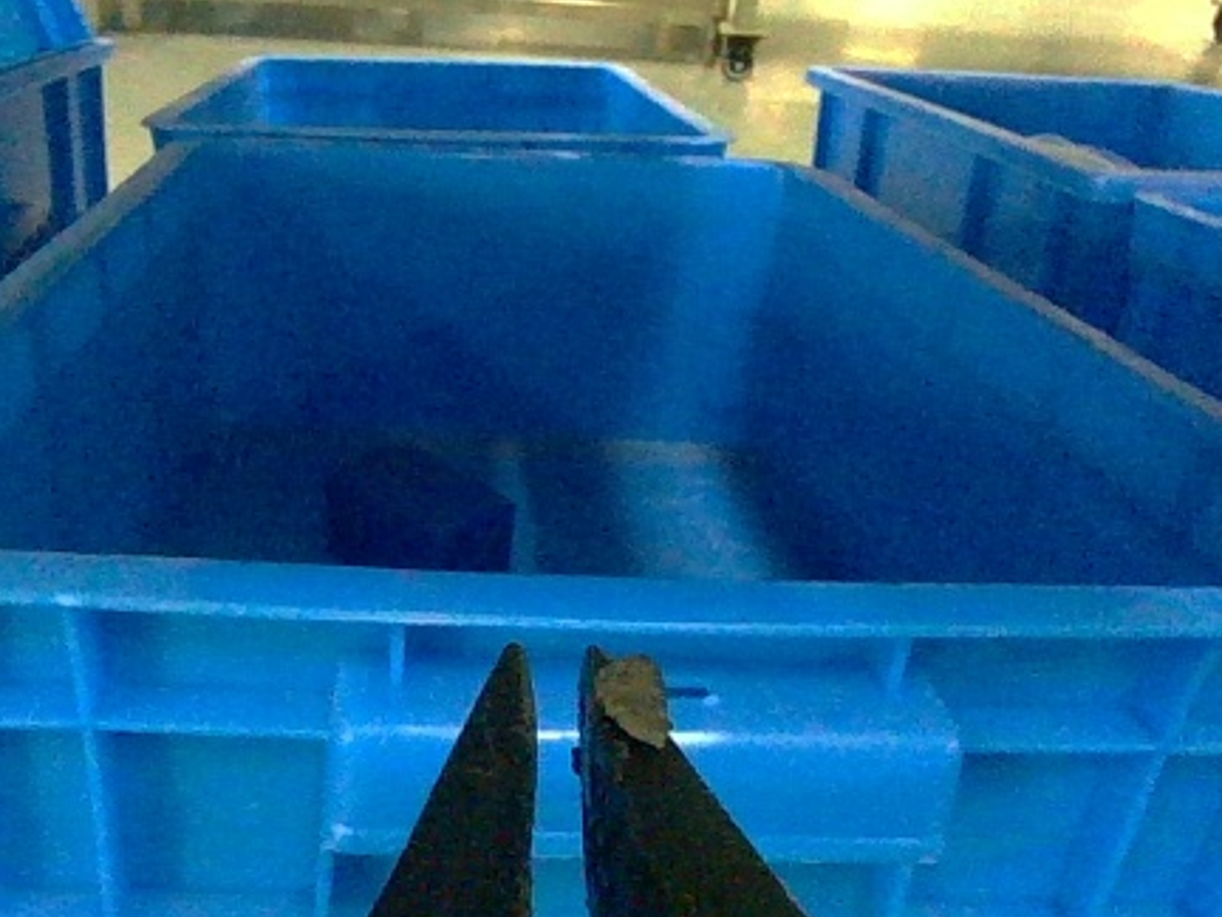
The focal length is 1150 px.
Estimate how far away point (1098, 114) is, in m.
1.00
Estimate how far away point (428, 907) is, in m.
0.07
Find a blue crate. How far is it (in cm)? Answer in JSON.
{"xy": [414, 103], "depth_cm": 98.4}
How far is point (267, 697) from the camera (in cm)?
19.0
